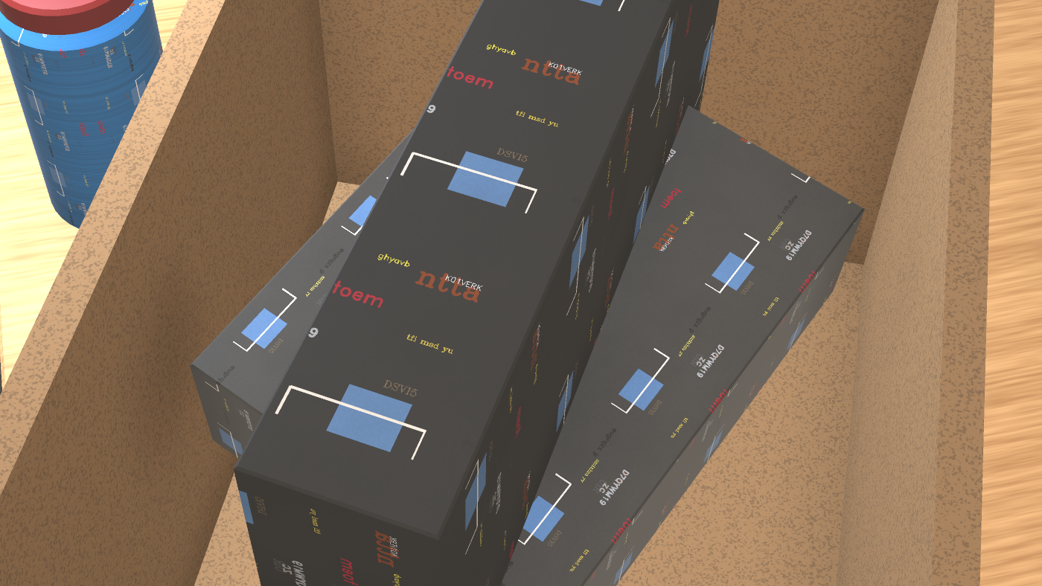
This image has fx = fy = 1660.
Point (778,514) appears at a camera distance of 74.2cm.
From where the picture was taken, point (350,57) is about 78.8cm away.
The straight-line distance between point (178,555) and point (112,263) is 17.7cm.
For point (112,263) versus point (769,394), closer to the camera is point (112,263).
